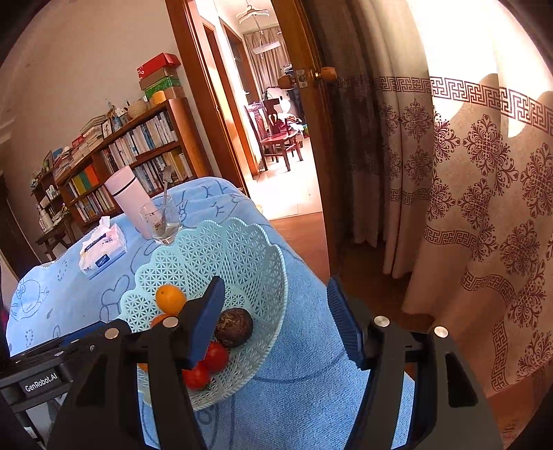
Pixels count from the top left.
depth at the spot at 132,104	94 centimetres.
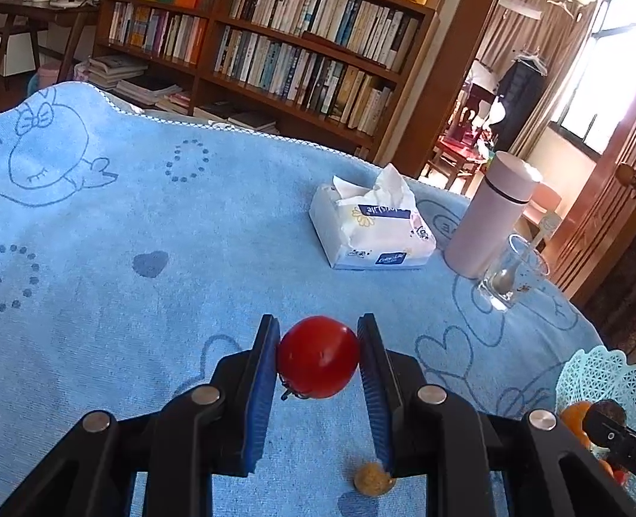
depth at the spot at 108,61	148 centimetres.
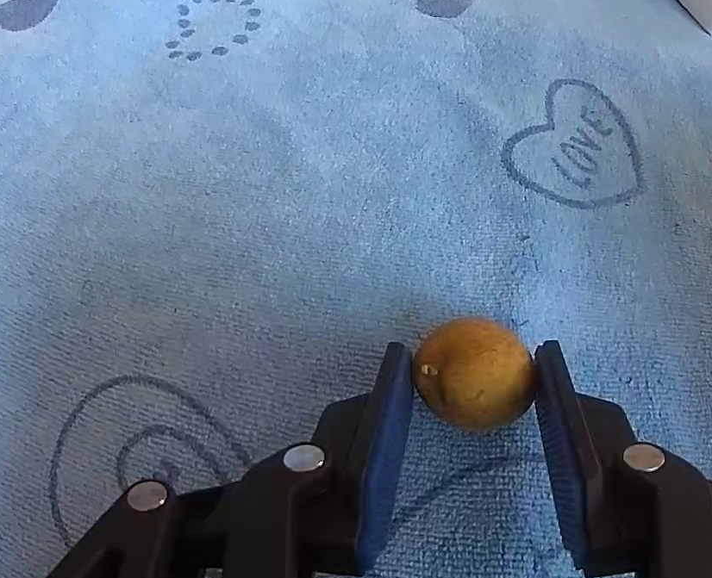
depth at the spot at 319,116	20 centimetres.
